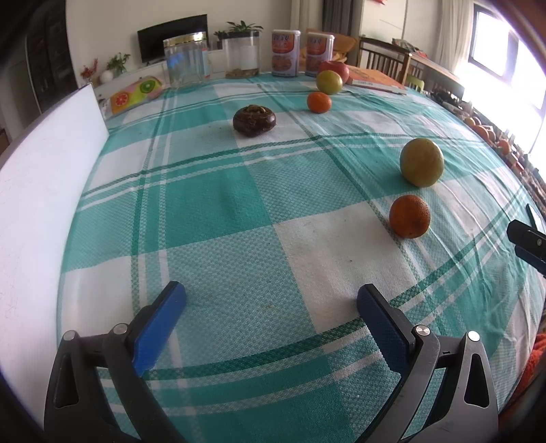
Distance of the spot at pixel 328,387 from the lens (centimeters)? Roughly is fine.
About 8 cm.

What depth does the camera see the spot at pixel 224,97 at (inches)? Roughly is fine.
About 12 in from the camera.

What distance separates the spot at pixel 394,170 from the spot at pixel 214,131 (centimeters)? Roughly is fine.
I'd say 20 cm.

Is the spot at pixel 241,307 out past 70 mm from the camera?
yes

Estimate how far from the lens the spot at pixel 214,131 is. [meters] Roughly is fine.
Its depth is about 0.22 m.

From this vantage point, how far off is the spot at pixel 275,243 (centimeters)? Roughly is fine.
I'd say 13 cm.

